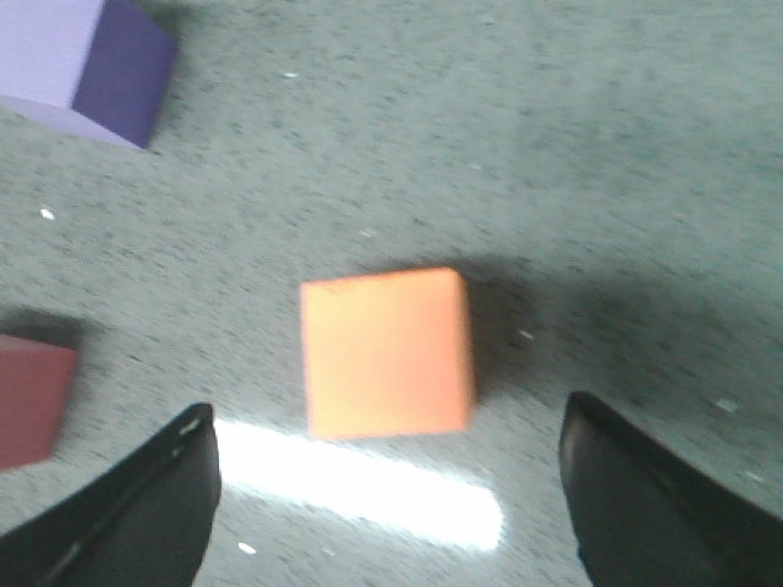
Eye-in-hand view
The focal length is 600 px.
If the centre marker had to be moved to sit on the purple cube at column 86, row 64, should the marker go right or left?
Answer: left
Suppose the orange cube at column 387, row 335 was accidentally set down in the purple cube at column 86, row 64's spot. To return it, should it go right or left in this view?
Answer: right
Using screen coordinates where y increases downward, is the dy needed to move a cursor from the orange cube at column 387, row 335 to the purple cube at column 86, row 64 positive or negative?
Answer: negative
